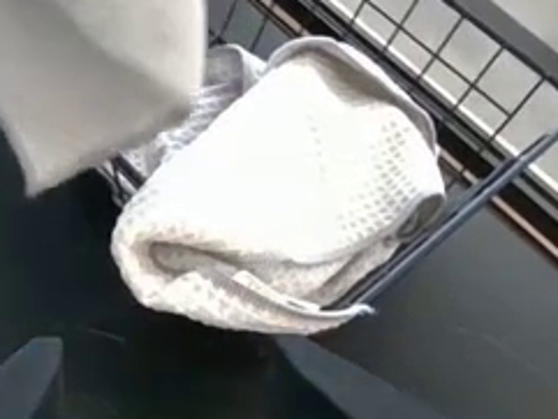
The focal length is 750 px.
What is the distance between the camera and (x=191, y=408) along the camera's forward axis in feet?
1.435

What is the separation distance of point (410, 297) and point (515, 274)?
7.5cm

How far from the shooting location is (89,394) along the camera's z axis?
426mm

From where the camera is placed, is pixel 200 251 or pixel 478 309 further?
pixel 478 309

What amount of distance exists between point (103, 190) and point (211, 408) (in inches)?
6.33

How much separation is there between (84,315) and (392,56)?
0.300m

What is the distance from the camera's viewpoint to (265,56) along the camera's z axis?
0.582 metres

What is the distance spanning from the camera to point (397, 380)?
47.9cm

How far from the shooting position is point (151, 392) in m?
0.436

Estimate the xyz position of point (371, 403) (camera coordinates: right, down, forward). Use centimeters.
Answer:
(1.0, 2.1, 8.6)

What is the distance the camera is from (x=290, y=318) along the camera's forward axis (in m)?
0.333

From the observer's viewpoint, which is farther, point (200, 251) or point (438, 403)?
point (438, 403)

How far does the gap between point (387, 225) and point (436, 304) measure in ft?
0.336

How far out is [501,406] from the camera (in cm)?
48.6

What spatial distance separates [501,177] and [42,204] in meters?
0.271

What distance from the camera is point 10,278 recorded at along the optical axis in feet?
1.474

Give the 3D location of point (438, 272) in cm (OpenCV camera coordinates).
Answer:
(10.0, 4.1, 52.4)

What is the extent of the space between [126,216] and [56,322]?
159 millimetres

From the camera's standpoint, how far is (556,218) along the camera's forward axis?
1.808 ft

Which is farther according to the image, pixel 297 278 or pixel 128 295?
pixel 128 295

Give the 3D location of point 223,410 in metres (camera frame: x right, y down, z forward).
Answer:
(-0.033, 0.118, 0.442)
